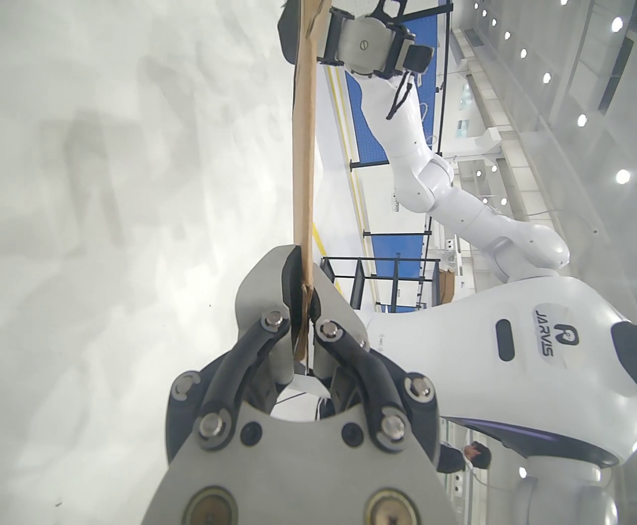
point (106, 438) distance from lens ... 191mm.
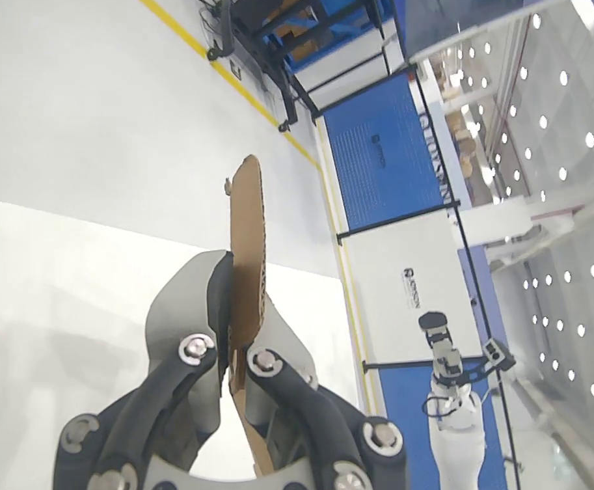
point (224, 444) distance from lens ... 370mm.
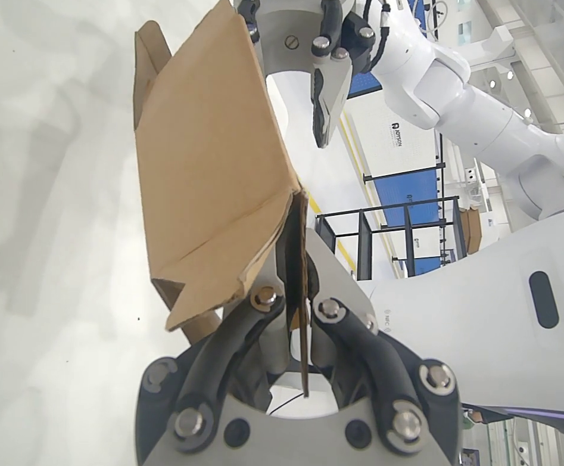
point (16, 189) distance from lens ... 209mm.
